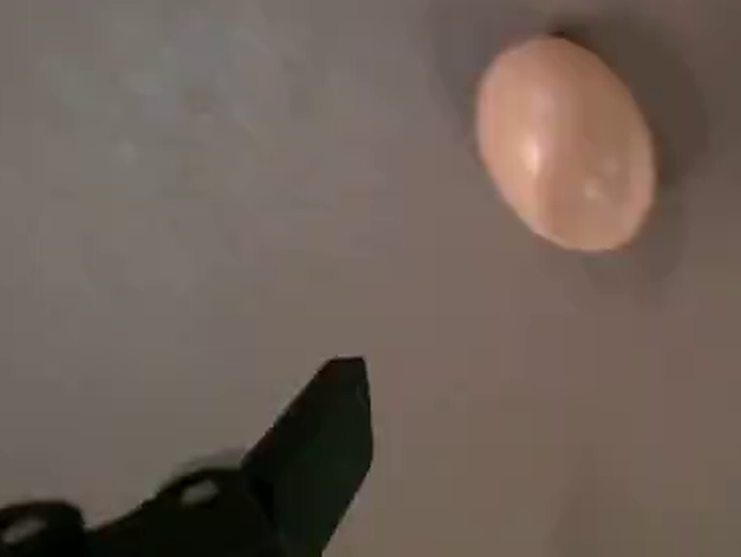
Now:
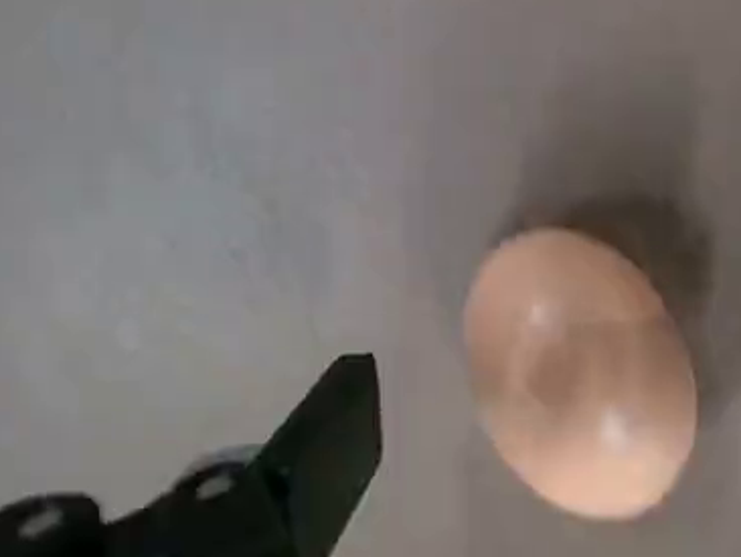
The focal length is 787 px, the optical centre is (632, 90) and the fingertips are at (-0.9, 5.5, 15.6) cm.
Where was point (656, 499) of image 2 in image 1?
[626, 238]
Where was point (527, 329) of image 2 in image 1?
[528, 123]
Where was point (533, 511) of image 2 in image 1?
[529, 250]
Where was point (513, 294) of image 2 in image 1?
[516, 96]
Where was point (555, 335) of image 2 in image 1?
[549, 126]
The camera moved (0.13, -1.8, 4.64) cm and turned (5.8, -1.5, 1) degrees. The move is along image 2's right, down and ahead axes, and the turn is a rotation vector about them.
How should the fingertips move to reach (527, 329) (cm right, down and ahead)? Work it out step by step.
In image 1: (528, 123)
Lens distortion: small
With the camera's turn undone = (528, 123) rotated by (-5.8, 1.5, -1) degrees = (549, 205)
Parallax in y = 205 - 329 = -124 px
Pixels from centre = 205 - 90 = 115 px
Depth = (focal length * move down - pixels from centre * move ahead) / parallax = (787 * (-1.8) - 115 * 4.64) / (-124) = (-1416.6 - 533.6) / (-124) = -1950.2 / (-124) = 15.7 cm
Right of the camera = (x - centre x) * depth / focal length = (527 - 632) * 15.7 / 787 = -2.1 cm
Down from the camera = (y - centre y) * depth / focal length = (329 - 90) * 15.7 / 787 = 4.8 cm
From the fingertips = (right, down, depth) - fingertips = (-2.1, 4.8, 15.7) - (-0.9, 5.5, 15.6) = (-1.2, -0.7, 0.1) cm
Would the fingertips close on that exact spot? yes
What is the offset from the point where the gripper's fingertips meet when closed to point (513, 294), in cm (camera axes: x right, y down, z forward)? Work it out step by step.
In image 1: (516, 96)
Lens distortion: small
With the camera's turn undone = (516, 96) rotated by (-5.8, 1.5, -1) degrees = (537, 178)
Parallax in y = 178 - 294 = -116 px
Pixels from centre = 178 - 90 = 88 px
Depth = (focal length * move down - pixels from centre * move ahead) / parallax = (787 * (-1.8) - 88 * 4.64) / (-116) = (-1416.6 - 408.32) / (-116) = -1824.92 / (-116) = 15.7 cm
Right of the camera = (x - centre x) * depth / focal length = (513 - 632) * 15.7 / 787 = -2.4 cm
Down from the camera = (y - centre y) * depth / focal length = (294 - 90) * 15.7 / 787 = 4.1 cm
From the fingertips = (right, down, depth) - fingertips = (-2.4, 4.1, 15.7) - (-0.9, 5.5, 15.6) = (-1.5, -1.4, 0.1) cm
Would the fingertips close on that exact spot? maybe
